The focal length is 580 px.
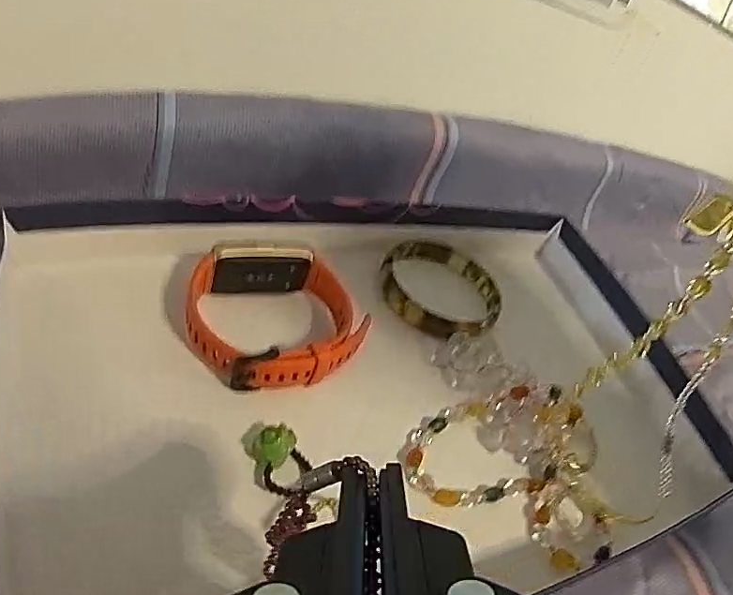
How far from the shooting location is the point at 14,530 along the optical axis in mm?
138

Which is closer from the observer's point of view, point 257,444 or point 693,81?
point 257,444

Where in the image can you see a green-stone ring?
(269,442)

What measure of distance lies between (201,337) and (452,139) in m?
0.219

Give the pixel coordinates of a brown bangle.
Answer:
[440, 295]

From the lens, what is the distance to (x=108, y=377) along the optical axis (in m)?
0.190

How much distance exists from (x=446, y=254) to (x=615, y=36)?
233mm

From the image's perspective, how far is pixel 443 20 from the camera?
0.314 meters

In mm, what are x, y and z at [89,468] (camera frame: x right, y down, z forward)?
(-89, 53, 163)

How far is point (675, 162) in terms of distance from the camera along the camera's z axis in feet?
1.625

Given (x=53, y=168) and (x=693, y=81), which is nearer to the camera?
(x=53, y=168)

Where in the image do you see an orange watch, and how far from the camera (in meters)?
(267, 314), 0.236 meters

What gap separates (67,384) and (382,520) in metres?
0.137

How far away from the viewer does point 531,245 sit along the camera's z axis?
0.330 metres

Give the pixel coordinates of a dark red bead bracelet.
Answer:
[291, 520]

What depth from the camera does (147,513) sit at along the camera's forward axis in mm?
160

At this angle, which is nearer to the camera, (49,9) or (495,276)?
(49,9)

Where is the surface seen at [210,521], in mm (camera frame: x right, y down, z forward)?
(-49, 69, 165)

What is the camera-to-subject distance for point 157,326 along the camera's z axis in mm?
213

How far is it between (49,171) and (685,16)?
46.1 cm

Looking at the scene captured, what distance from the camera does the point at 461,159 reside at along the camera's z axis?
36.3cm
